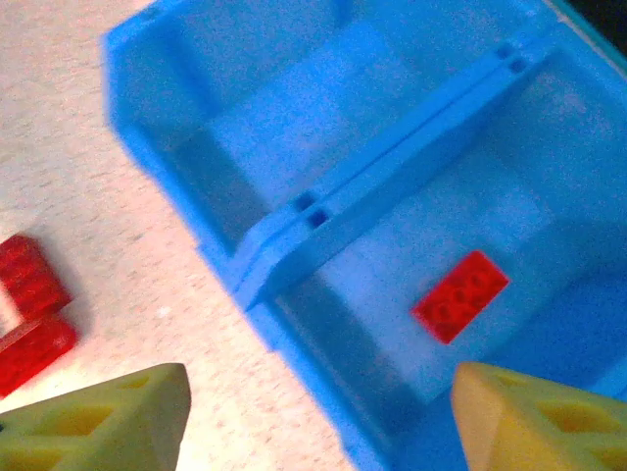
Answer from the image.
Prompt: Suppose a robot must pull the red lego at (462, 294), not push it, so it lines up with the image centre. Which side of the red lego at (462, 294) should the gripper hold, left or right?
A) right
B) left
Response: B

Prompt: After the wrist spins the camera 180 degrees about its viewing axis, where does the red lego at (462, 294) appear, right or left?
A) right
B) left
Response: B

